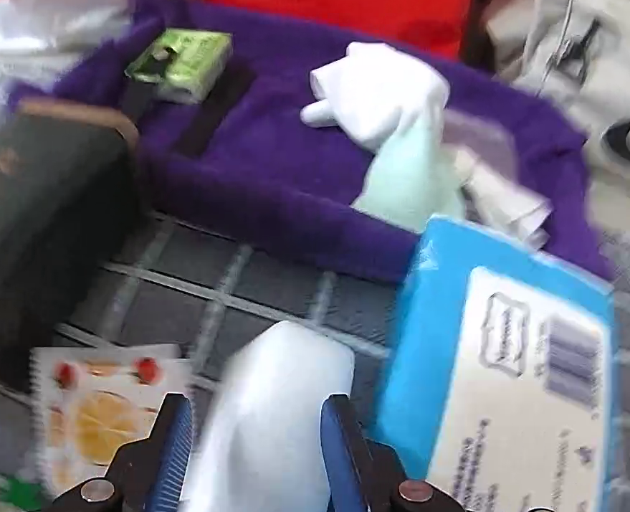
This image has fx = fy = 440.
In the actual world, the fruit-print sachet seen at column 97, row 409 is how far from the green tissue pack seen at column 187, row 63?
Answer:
Around 23.3 centimeters
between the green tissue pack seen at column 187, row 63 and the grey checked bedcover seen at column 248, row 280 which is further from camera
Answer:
The green tissue pack
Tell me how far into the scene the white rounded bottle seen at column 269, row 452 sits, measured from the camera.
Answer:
Around 10.7 centimeters
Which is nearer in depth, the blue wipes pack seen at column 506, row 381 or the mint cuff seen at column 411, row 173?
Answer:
The blue wipes pack
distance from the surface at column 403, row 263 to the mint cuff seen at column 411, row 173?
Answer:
Around 5.1 centimeters
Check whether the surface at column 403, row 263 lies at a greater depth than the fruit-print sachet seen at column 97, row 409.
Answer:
Yes
